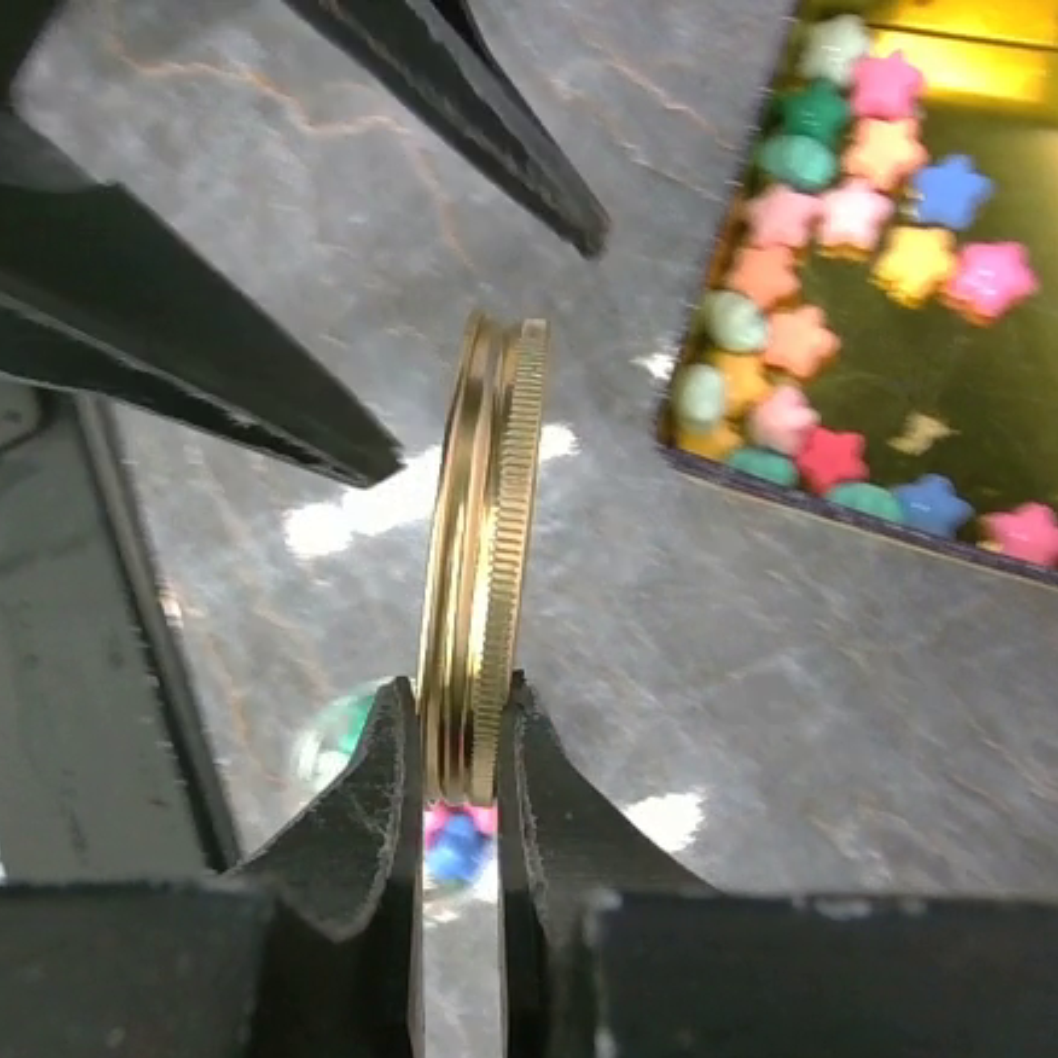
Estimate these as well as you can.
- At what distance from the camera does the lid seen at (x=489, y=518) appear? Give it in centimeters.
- Approx. 12.0 centimeters
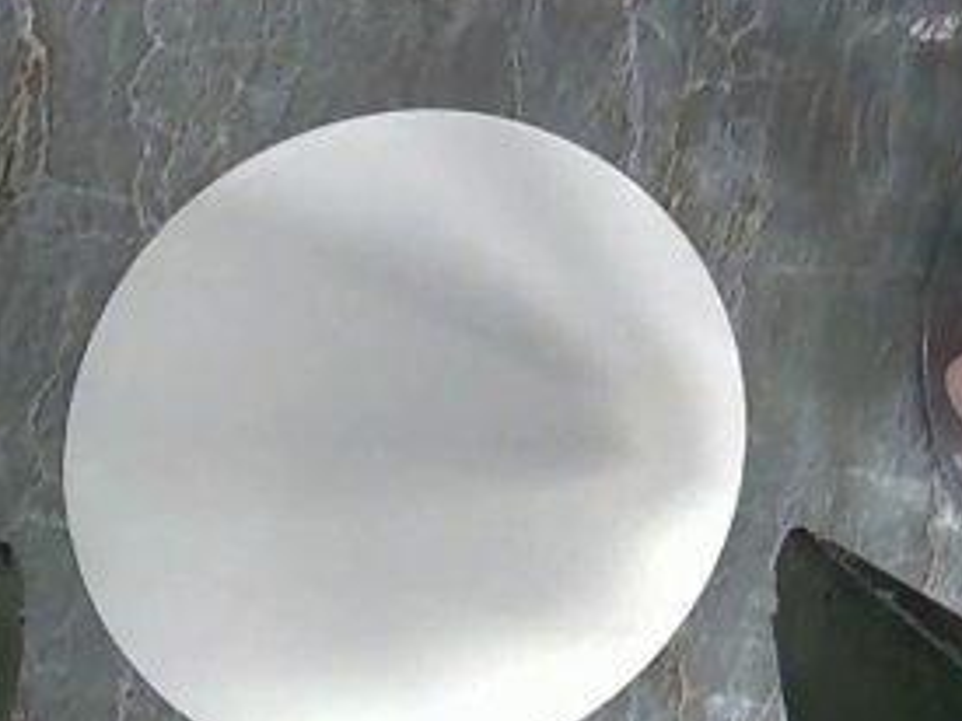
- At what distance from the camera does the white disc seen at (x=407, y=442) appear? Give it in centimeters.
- Approx. 15.9 centimeters
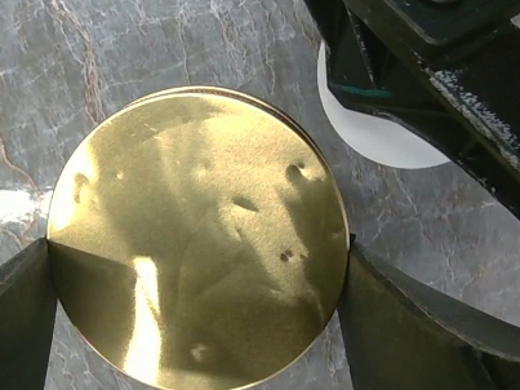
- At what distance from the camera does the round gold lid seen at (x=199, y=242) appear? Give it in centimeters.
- Approx. 13.2 centimeters
